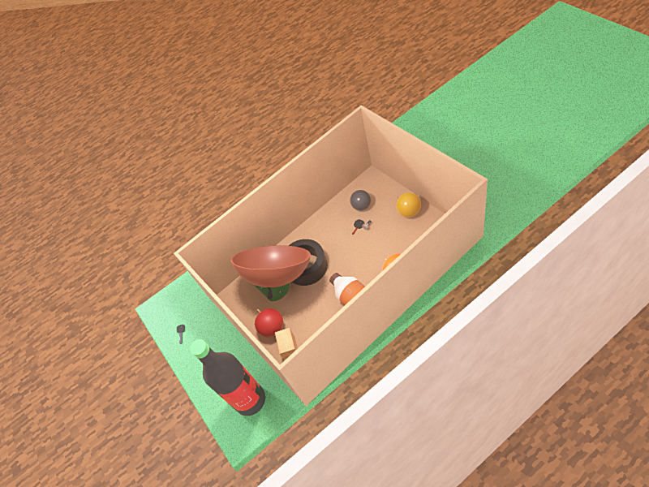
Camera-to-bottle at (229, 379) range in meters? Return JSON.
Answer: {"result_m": 1.04}
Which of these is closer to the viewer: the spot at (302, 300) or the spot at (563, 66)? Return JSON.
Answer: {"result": "spot at (302, 300)"}
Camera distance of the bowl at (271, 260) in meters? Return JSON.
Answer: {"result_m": 1.33}
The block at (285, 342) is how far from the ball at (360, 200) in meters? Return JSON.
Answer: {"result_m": 0.43}
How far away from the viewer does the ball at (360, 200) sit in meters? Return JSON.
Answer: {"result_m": 1.40}
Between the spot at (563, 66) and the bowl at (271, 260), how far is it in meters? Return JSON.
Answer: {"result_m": 1.07}
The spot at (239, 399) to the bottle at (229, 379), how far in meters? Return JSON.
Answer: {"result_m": 0.09}
